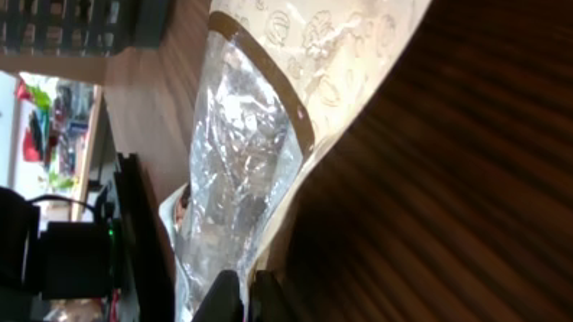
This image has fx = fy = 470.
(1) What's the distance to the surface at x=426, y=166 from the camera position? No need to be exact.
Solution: around 5in
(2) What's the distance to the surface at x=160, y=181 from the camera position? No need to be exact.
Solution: around 16in
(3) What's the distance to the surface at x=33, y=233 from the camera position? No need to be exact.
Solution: around 14in
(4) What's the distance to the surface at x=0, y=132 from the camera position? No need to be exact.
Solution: around 89in
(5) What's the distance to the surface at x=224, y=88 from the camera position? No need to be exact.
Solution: around 6in
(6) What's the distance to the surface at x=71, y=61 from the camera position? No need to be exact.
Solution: around 29in
